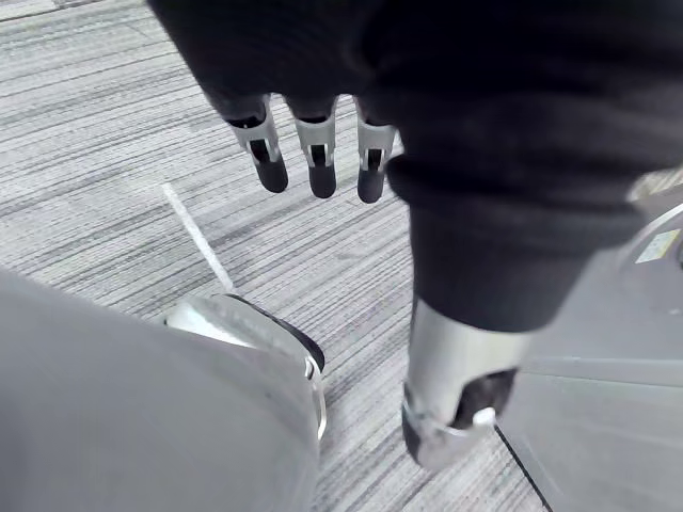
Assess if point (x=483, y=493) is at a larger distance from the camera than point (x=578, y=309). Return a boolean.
True
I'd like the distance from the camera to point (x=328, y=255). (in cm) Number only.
54.5
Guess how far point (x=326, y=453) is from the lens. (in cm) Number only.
47.2
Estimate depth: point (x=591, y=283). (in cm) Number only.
47.5
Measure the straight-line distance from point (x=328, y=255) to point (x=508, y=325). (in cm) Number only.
47.6
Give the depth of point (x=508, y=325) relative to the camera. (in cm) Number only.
7.5
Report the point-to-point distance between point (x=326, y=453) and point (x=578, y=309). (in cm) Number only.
41.0
